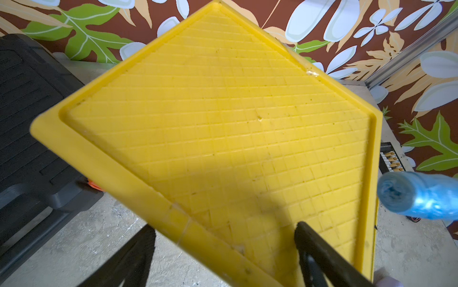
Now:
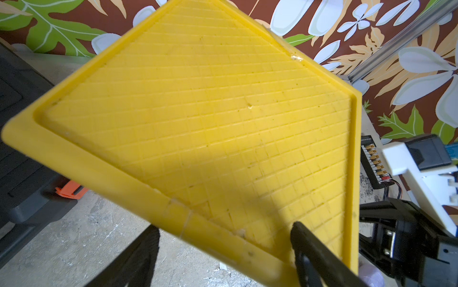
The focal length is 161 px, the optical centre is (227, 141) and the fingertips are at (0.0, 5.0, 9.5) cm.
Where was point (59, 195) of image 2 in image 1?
[90, 185]
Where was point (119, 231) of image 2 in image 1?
[139, 224]
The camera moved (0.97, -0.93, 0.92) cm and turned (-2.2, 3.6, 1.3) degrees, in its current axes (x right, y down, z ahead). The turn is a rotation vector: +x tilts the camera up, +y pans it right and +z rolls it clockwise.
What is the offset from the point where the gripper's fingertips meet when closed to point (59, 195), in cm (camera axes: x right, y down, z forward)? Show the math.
Same point in image 1: (90, 185)
Lens distortion: small
Without the rotation = (90, 185) rotated by (2.2, -3.6, -1.3) degrees = (74, 184)
Parallax in x = 74 - 59 = 15 px
Pixels from centre = 74 - 227 = -153 px
Depth = (focal length * move right - pixels from centre * move ahead) / parallax = (161 * 0.97 - (-153) * 0.92) / 15 = (156.17 - (-140.76)) / 15 = 296.93 / 15 = 19.8 cm
Right of the camera ≈ -20.8 cm
Down from the camera ≈ 6.2 cm
Offset = (right, down, depth) - fingertips = (-20.8, 6.2, 19.8) - (0.0, 5.0, 9.5) = (-20.8, 1.2, 10.3) cm
Between the fingers? no
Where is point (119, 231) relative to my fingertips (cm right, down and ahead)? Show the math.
Same point in image 1: (139, 224)
Lens distortion: small
Without the rotation = (139, 224) rotated by (2.2, -3.6, -1.3) degrees = (129, 221)
Parallax in x = 129 - 119 = 10 px
Pixels from centre = 129 - 227 = -98 px
Depth = (focal length * move right - pixels from centre * move ahead) / parallax = (161 * 0.97 - (-98) * 0.92) / 10 = (156.17 - (-90.16)) / 10 = 246.33 / 10 = 24.6 cm
Right of the camera ≈ -16.6 cm
Down from the camera ≈ 12.9 cm
Offset = (right, down, depth) - fingertips = (-16.6, 12.9, 24.6) - (0.0, 5.0, 9.5) = (-16.6, 7.9, 15.1) cm
Between the fingers? no
